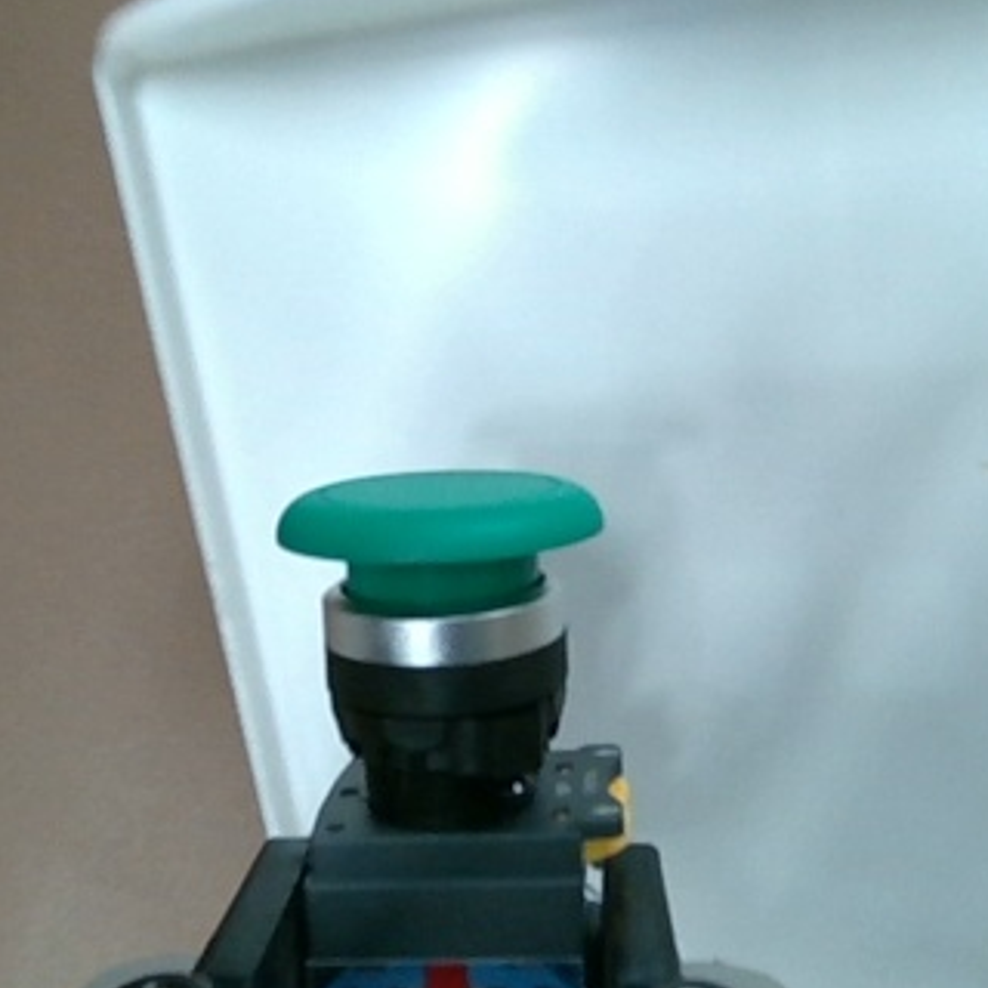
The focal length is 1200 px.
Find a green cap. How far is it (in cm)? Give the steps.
Pixel: (446, 529)
Endpoints: (295, 553), (597, 531)
Size in the image = sqrt((597 - 295)^2 + (553 - 531)^2) = 303 px
Physical size: about 3.6 cm
Distance = focal length * physical size / size in the image = 1200 * 3.6 / 303 = 14.3 cm
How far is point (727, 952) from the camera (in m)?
0.260
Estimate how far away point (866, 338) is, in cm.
22.2
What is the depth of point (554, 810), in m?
0.145
